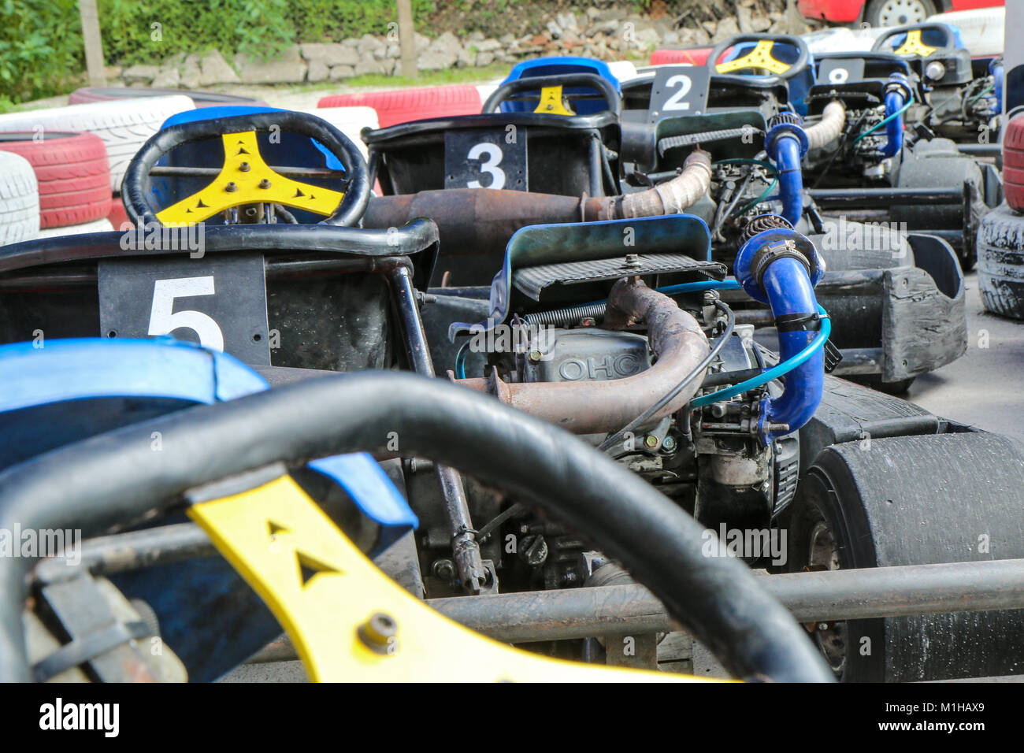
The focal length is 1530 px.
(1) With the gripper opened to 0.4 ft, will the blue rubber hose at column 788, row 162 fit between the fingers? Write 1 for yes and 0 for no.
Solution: 1
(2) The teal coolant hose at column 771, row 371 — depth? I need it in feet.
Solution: Somewhere near 6 ft.
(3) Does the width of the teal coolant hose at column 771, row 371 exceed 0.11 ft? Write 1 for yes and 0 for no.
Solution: 0
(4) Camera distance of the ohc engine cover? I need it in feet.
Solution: Roughly 6 ft from the viewpoint.
